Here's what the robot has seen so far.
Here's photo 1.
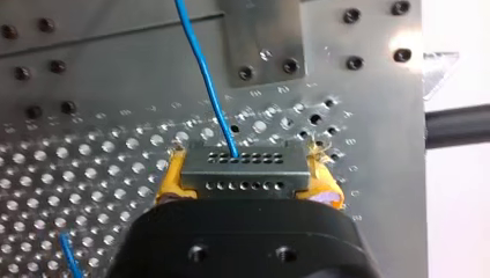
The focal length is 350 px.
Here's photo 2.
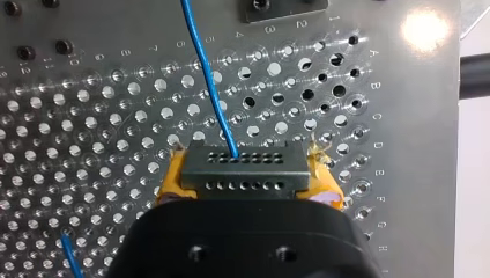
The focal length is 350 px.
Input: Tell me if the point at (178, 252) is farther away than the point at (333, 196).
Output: No.
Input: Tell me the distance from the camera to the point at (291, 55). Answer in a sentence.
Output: Looking through the camera, the point at (291, 55) is about 0.231 m away.
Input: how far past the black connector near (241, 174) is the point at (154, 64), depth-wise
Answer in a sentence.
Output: The point at (154, 64) sits deeper in the scene than the black connector near (241, 174), by 0.133 m.
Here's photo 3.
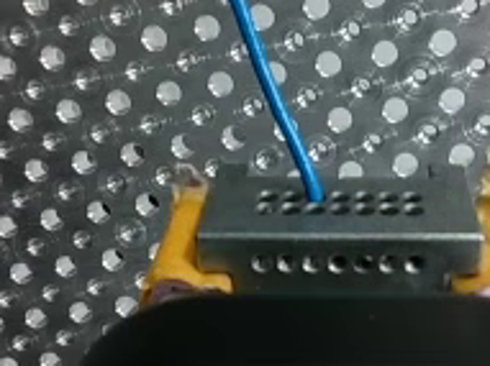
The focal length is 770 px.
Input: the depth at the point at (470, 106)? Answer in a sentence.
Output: The distance between the lens and the point at (470, 106) is 0.264 m.
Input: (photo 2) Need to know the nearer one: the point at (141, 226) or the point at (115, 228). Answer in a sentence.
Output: Of the two, the point at (141, 226) and the point at (115, 228), the one nearest the camera is the point at (141, 226).
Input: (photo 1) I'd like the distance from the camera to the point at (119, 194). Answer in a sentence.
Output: The point at (119, 194) lies at roughly 0.287 m from the camera.
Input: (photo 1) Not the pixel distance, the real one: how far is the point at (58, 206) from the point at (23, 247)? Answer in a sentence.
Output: Between the point at (58, 206) and the point at (23, 247), the distance is 0.056 m.
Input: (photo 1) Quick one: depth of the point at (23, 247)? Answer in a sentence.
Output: The estimated depth of the point at (23, 247) from the camera is 0.310 m.
